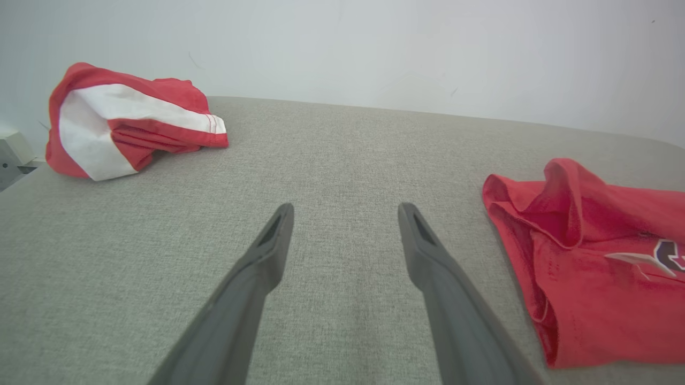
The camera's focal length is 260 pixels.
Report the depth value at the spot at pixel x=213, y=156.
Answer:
272 mm
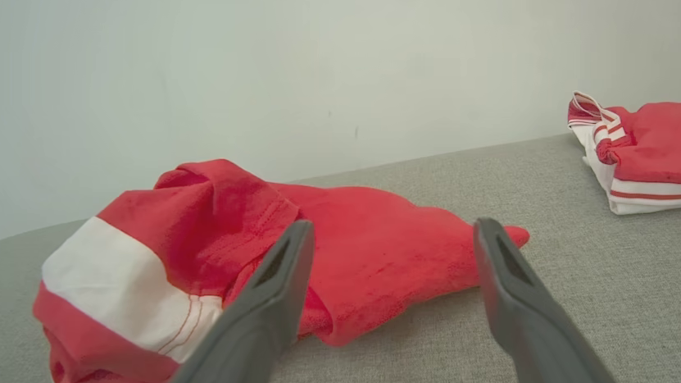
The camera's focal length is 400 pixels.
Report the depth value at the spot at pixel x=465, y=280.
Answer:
204 mm
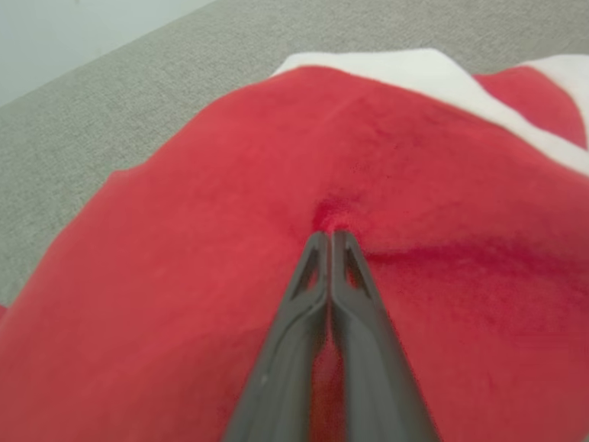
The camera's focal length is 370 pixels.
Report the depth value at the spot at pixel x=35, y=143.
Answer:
190 mm
